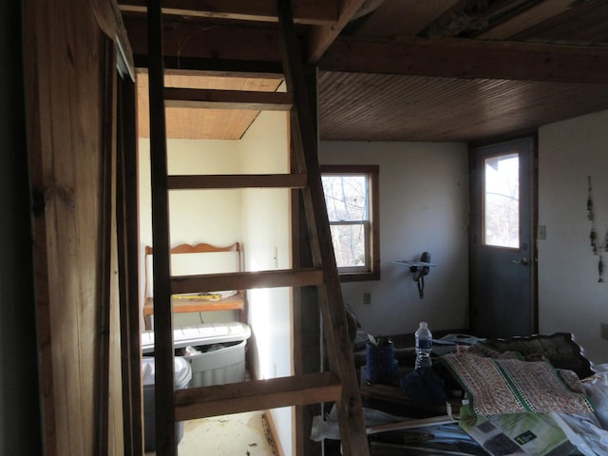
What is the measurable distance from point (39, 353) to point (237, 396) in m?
0.46

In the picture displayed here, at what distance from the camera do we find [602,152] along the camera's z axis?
3.41 metres

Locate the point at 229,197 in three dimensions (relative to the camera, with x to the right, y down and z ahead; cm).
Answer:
(-80, -33, 457)

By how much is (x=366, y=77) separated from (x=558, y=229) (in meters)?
2.60

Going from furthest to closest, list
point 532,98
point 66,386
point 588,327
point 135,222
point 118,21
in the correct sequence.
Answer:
point 588,327
point 532,98
point 135,222
point 118,21
point 66,386

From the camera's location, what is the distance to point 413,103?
113 inches

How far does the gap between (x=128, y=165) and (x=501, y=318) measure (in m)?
4.02

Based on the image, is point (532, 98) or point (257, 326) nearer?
point (532, 98)

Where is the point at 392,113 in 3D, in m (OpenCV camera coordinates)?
(0.67, -0.86, 3.21)

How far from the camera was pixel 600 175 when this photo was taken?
11.2ft

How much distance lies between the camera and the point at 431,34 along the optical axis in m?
1.98

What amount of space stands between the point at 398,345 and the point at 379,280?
69 centimetres

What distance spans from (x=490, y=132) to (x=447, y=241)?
1267 mm

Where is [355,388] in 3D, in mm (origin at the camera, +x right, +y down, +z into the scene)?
(131, 406, 1085)

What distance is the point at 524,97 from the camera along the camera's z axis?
279cm

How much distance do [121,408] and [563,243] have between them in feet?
12.1

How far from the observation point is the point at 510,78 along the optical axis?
215 cm

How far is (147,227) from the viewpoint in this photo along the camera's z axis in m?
4.38

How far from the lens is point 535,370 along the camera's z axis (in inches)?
66.9

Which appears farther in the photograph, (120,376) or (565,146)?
(565,146)

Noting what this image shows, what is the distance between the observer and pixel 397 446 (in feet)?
4.91

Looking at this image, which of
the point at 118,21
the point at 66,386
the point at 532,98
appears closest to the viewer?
the point at 66,386

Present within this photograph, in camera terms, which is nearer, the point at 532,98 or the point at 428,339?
the point at 428,339
